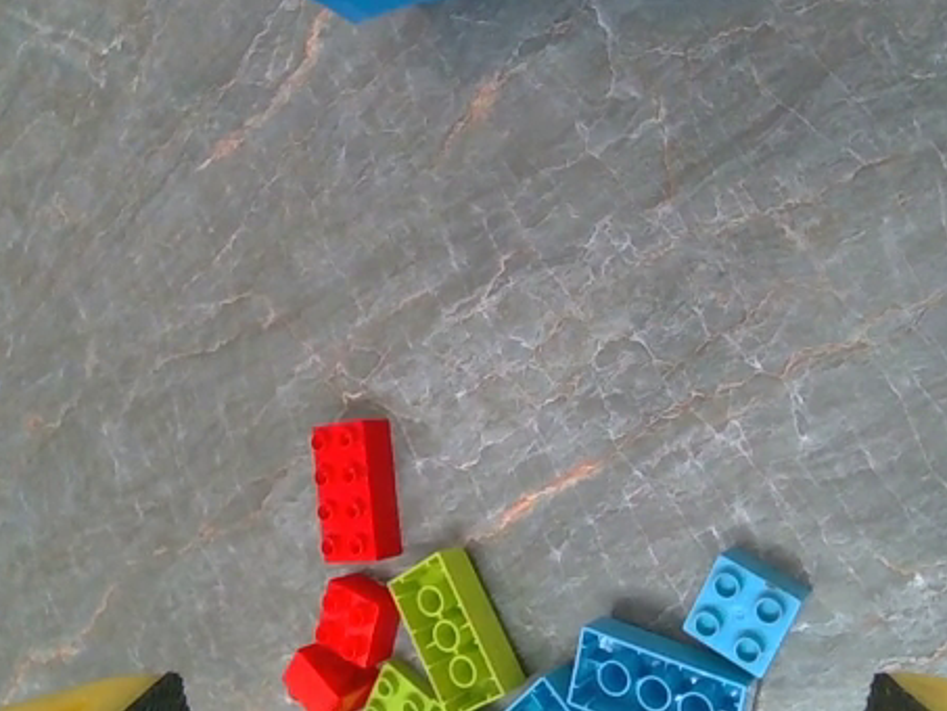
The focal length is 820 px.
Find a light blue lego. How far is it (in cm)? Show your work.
Position in the image: (747, 607)
Edges: (721, 652), (768, 566)
Size in the image = sqrt((768 - 721)^2 + (652 - 566)^2) = 98 px
Real size ≈ 3.4 cm
Distance from the camera = focal length * real size / size in the image = 820 * 3.4 / 98 = 28.4 cm
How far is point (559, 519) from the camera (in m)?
0.340
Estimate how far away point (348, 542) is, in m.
0.367
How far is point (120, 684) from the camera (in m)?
0.085
